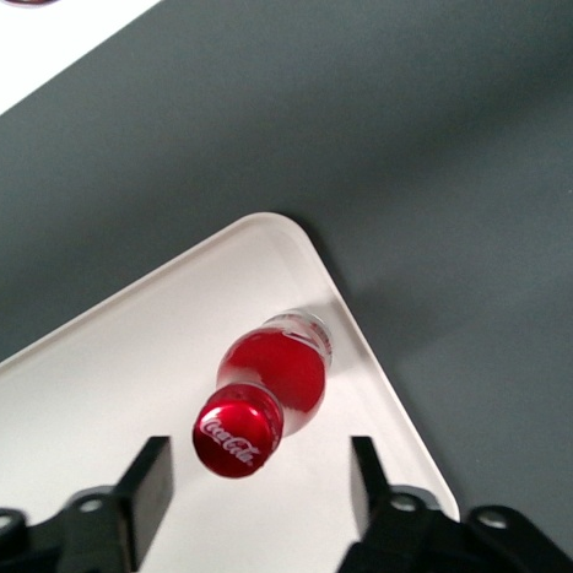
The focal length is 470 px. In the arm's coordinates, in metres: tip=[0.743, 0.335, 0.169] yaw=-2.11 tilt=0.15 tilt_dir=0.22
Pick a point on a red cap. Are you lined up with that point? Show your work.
Red cap: pixel (238, 430)
Where the gripper would land: (256, 454)
Error right in the picture ≈ -0.005 m
Error up in the picture ≈ 0.009 m
Picture right, in the arm's axes = (cos(yaw), sin(yaw)) = (cos(-2.11), sin(-2.11)) = (-0.513, -0.858)
Picture up, in the arm's axes = (-sin(yaw), cos(yaw)) = (0.858, -0.513)
Move = error right · picture right + error up · picture up = -0.005 · (-0.513, -0.858) + 0.009 · (0.858, -0.513) = (0.010, 0.000) m
Target = tip + move = (0.743, 0.335) + (0.010, 0.000) = (0.753, 0.335) m
Distance to move = √(0.010² + 0.000²) = 0.010 m
Lined up (within 0.02 m)? 0.010 < 0.02, so yes
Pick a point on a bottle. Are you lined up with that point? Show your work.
Bottle: pixel (279, 374)
Where the gripper would land: (256, 454)
Error right in the picture ≈ 0.001 m
Error up in the picture ≈ 0.017 m
Picture right, in the arm's axes = (cos(yaw), sin(yaw)) = (cos(-2.11), sin(-2.11)) = (-0.513, -0.858)
Picture up, in the arm's axes = (-sin(yaw), cos(yaw)) = (0.858, -0.513)
Move = error right · picture right + error up · picture up = 0.001 · (-0.513, -0.858) + 0.017 · (0.858, -0.513) = (0.014, -0.010) m
Target = tip + move = (0.743, 0.335) + (0.014, -0.010) = (0.757, 0.325) m
Distance to move = √(0.014² + (-0.010)²) = 0.017 m
Lined up (within 0.02 m)? 0.017 < 0.02, so yes
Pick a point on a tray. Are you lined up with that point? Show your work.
Tray: pixel (70, 405)
Where the gripper would land: (256, 454)
Error right in the picture ≈ -0.168 m
Error up in the picture ≈ -0.028 m (as if seen from straight overhead; perspective puts the point's pixel above the landing spot)
Picture right, in the arm's axes = (cos(yaw), sin(yaw)) = (cos(-2.11), sin(-2.11)) = (-0.513, -0.858)
Picture up, in the arm's axes = (-sin(yaw), cos(yaw)) = (0.858, -0.513)
Move = error right · picture right + error up · picture up = -0.168 · (-0.513, -0.858) + (-0.028) · (0.858, -0.513) = (0.062, 0.159) m
Target = tip + move = (0.743, 0.335) + (0.062, 0.159) = (0.805, 0.494) m
Distance to move = √(0.062² + 0.159²) = 0.171 m
Lined up (within 0.02 m)? 0.171 ≥ 0.02, so no
